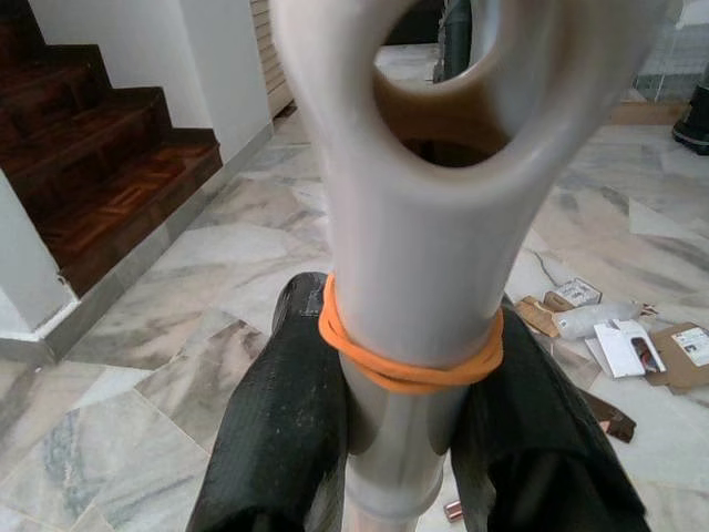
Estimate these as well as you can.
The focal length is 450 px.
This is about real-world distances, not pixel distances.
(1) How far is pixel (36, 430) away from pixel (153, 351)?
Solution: It comes to 28.9 cm.
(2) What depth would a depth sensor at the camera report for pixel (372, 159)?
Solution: Roughly 7.1 cm from the viewpoint.
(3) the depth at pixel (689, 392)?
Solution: 97.4 cm or so.
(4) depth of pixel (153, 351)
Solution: 117.6 cm from the camera.
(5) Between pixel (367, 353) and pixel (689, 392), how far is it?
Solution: That's roughly 118.5 cm.
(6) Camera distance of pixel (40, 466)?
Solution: About 93.8 cm from the camera.
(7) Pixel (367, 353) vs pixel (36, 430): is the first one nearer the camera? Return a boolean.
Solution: true
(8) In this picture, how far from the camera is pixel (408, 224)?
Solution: I'd say 7.5 cm.
